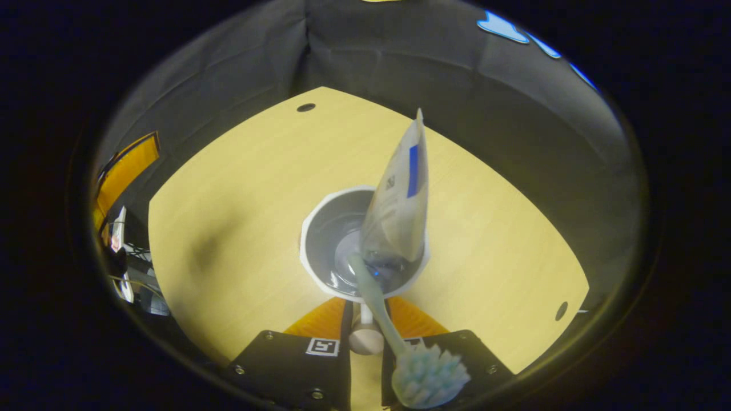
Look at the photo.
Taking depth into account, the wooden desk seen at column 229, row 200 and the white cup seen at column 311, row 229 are 9 in apart.
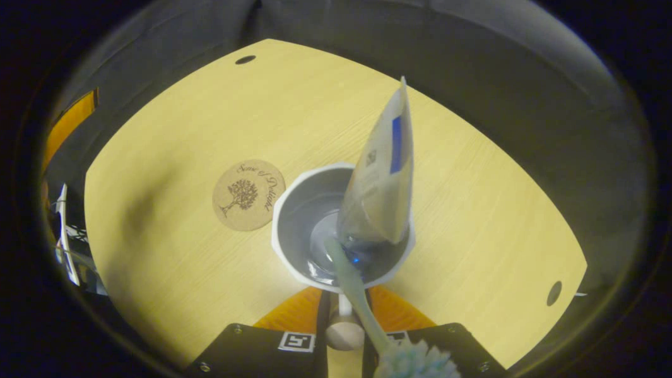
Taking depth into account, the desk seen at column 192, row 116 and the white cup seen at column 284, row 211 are 12 in apart.
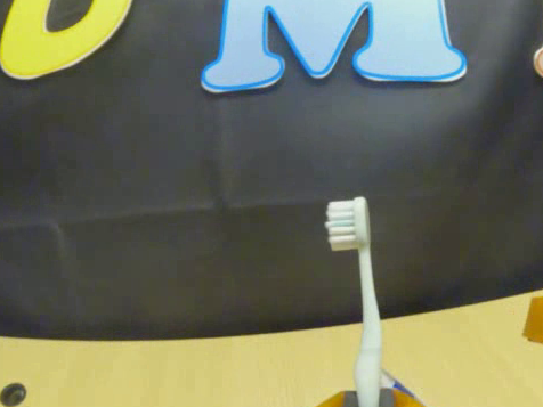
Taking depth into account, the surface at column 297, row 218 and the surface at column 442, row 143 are 12 in apart.
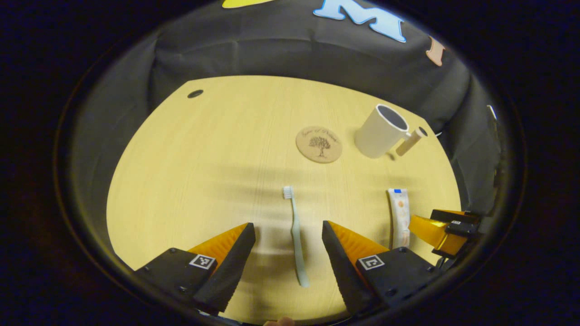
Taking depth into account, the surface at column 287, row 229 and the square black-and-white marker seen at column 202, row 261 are 6 in apart.
